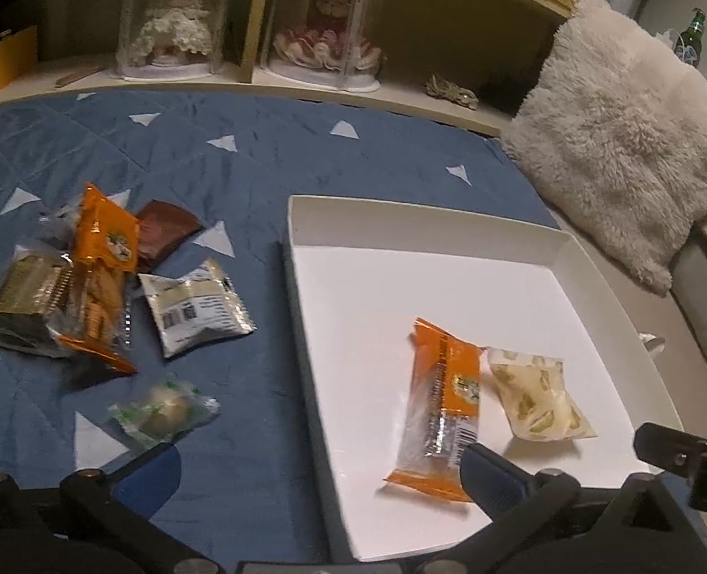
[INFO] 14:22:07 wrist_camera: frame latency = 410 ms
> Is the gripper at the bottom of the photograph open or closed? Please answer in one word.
Open
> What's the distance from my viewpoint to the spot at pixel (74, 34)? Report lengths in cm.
Somewhere near 59.2 cm.
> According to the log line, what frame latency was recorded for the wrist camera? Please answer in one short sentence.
The recorded frame latency was 410 ms.
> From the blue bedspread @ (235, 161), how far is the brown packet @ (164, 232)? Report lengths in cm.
Just about 13.2 cm.
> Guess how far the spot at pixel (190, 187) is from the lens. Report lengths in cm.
37.1 cm or so.
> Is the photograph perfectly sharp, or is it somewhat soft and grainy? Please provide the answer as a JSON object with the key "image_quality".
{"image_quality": "somewhat soft and grainy"}
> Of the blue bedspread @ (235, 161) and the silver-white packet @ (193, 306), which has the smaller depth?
That's the silver-white packet.
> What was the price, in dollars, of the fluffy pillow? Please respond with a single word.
Unknown
